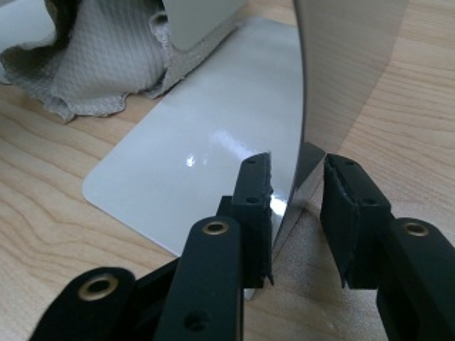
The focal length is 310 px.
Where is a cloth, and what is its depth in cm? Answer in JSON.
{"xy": [108, 58], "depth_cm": 14.3}
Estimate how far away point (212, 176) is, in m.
0.126
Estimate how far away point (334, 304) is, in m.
0.099
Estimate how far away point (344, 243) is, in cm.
7.8
